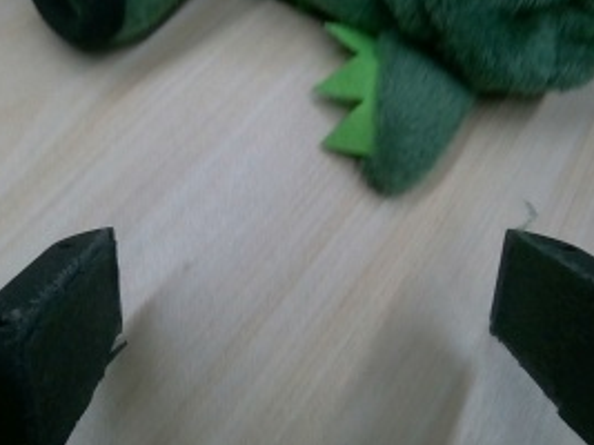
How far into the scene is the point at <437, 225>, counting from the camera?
~13 centimetres
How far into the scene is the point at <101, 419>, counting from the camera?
~10 centimetres
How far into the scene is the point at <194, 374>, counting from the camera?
~10 centimetres
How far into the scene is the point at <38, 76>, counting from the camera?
~14 centimetres
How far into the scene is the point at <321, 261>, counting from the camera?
~12 centimetres
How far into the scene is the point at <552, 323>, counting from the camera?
~8 centimetres
